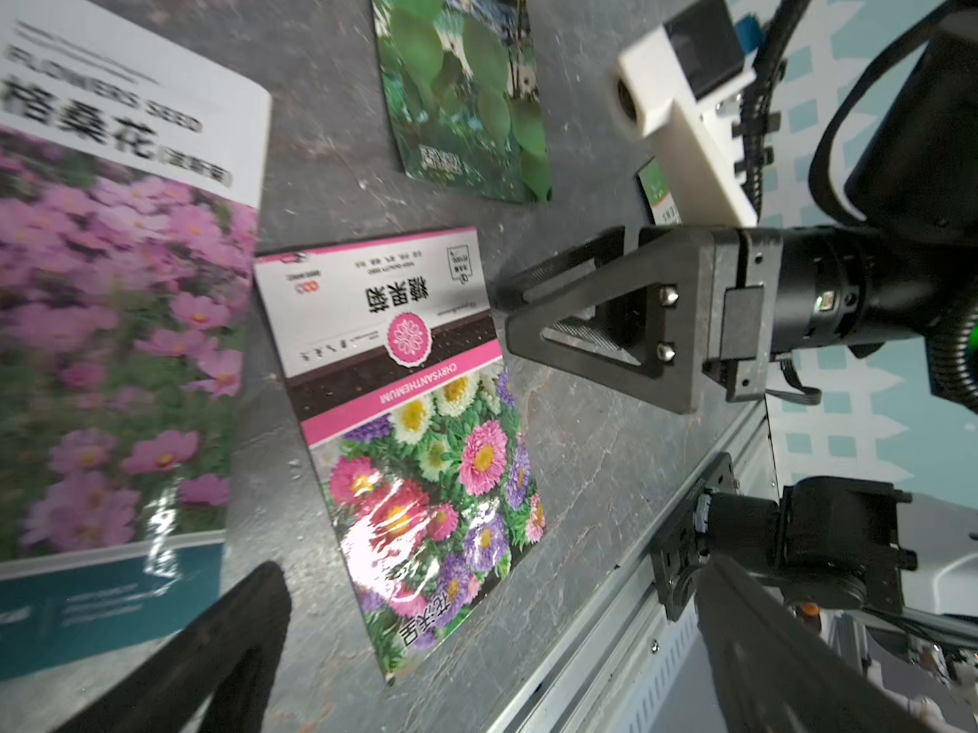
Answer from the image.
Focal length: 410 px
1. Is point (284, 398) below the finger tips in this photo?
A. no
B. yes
A.
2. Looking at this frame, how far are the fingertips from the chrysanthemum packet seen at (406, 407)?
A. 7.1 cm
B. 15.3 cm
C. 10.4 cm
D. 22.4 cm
C.
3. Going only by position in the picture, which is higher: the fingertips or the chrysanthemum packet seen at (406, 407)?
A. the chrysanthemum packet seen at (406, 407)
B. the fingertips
A.
